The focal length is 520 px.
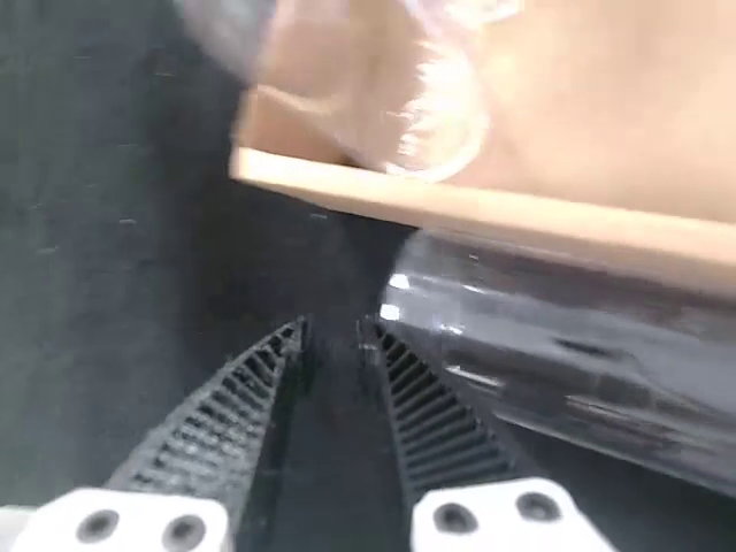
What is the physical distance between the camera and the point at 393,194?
11.1 centimetres

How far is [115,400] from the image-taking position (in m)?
0.212

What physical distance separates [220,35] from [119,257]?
0.099m

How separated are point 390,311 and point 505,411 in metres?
0.044

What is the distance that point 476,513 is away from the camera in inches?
2.97

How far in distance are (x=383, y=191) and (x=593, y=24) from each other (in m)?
0.089

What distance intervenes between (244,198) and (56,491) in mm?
151

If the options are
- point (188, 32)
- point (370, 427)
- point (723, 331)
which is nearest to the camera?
point (723, 331)

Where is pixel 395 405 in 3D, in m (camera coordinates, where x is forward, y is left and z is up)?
(0.103, -0.007, -0.027)

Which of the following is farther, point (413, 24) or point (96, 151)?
point (96, 151)

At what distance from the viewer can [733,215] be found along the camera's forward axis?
0.130 m

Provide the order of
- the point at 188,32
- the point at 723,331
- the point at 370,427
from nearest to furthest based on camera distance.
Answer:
1. the point at 723,331
2. the point at 370,427
3. the point at 188,32

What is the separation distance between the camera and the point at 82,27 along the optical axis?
9.56 inches

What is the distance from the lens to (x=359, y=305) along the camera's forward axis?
169 mm

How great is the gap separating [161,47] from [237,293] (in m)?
0.112

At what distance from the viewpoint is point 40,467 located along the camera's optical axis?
0.749 ft

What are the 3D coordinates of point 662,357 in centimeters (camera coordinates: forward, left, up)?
(12.9, -7.4, -2.2)

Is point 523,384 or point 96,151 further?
point 96,151

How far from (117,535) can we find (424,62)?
0.500 feet

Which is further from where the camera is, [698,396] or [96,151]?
[96,151]

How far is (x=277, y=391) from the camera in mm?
106

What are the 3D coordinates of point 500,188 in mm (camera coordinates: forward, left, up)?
(155, -41, 24)

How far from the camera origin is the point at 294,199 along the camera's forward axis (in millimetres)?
183
